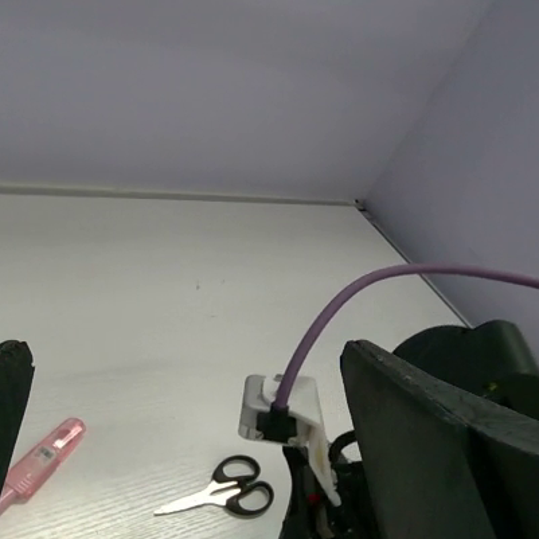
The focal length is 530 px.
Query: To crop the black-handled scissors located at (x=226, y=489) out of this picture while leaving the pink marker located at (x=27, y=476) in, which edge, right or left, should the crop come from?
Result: right
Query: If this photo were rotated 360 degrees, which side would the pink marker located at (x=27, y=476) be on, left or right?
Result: left
